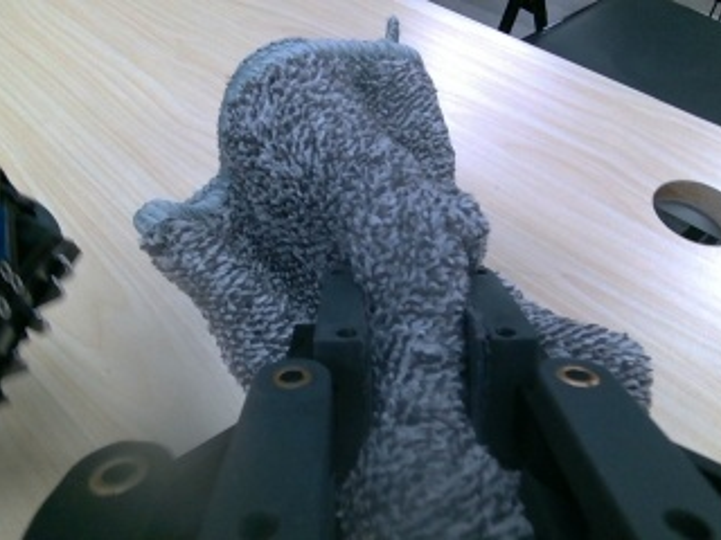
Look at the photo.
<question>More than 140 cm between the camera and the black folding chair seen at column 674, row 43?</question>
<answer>No</answer>
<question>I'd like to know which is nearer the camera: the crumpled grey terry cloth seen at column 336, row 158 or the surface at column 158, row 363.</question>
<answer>The crumpled grey terry cloth seen at column 336, row 158</answer>
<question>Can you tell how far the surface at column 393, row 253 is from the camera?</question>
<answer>Around 9.1 cm</answer>
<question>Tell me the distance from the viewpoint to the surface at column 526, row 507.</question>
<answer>Around 6.9 cm</answer>
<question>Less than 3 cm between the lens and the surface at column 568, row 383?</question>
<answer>No</answer>
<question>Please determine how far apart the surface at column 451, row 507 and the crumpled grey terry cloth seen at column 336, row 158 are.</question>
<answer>Around 6.6 cm</answer>
